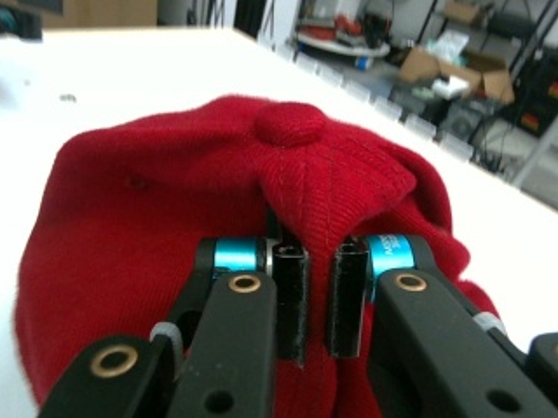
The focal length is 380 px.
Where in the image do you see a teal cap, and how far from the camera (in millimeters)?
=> not visible
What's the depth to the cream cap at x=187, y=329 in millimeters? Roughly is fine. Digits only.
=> can't see any cream cap
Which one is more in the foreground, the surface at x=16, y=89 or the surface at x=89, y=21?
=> surface at x=16, y=89
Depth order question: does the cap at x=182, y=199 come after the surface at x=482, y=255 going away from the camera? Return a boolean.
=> false
